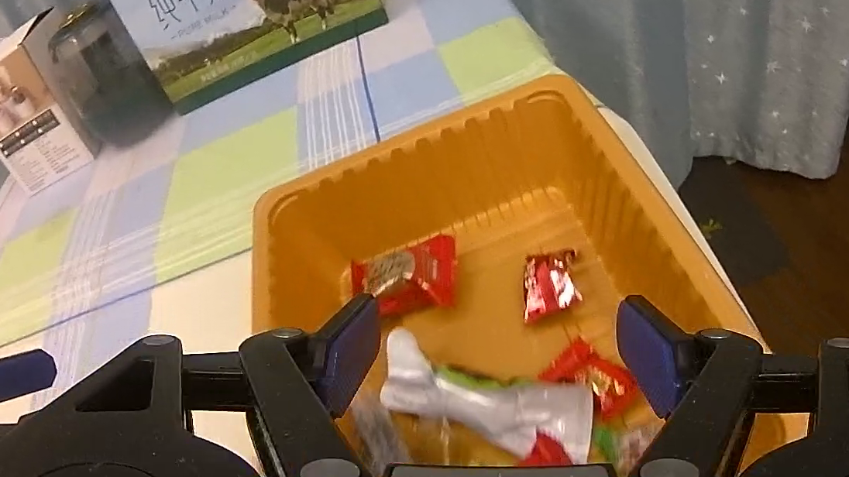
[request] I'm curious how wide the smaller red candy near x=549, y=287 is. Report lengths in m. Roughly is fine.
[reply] I'd say 0.03 m.
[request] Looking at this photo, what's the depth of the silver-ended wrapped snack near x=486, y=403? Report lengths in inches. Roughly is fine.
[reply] It's 10 in away.
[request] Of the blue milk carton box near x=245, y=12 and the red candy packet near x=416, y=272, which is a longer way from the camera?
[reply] The blue milk carton box.
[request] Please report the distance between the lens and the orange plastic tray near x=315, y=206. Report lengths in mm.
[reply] Approximately 347 mm.
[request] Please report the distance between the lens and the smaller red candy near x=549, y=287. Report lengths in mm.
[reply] Approximately 304 mm.
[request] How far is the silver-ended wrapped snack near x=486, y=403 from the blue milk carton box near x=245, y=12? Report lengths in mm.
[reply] approx 484 mm
